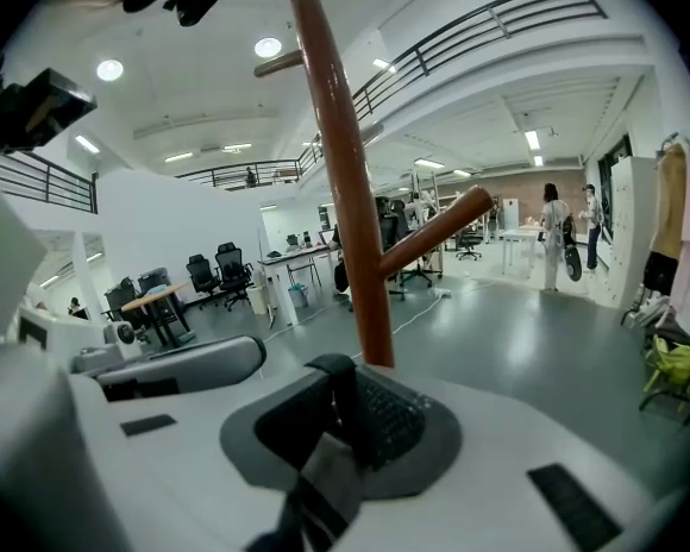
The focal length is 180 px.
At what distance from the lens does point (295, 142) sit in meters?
4.571

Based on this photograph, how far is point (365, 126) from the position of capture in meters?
2.731

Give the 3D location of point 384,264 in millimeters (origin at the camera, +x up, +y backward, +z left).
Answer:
(8, -129, -29)

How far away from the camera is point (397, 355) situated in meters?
1.334

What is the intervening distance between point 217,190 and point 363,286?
4985mm

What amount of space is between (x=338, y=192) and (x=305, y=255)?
1932 mm

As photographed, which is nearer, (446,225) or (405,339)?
(446,225)

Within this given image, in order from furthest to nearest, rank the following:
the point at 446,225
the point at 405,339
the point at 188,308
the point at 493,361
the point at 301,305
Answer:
1. the point at 188,308
2. the point at 301,305
3. the point at 405,339
4. the point at 493,361
5. the point at 446,225

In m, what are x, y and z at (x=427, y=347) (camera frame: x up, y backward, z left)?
(-0.584, -1.340, -0.676)

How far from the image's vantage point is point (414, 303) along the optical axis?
209.0cm

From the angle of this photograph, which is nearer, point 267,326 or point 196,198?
point 267,326

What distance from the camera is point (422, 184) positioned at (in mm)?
3141

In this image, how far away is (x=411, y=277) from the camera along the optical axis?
286.5 centimetres

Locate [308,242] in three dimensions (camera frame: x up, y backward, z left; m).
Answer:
(0.464, -2.394, 0.493)

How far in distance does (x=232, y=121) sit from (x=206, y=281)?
4.601 m

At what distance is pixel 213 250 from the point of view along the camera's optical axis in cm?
342.6

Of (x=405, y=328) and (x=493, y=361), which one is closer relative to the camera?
(x=493, y=361)

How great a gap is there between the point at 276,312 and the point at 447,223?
2.657 m

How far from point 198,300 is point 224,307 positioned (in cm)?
99.9

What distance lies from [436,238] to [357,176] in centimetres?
6.7

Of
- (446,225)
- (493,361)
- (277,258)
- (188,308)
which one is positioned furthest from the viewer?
(188,308)

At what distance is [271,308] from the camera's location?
8.221 ft

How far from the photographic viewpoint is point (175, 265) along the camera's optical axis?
2908 millimetres
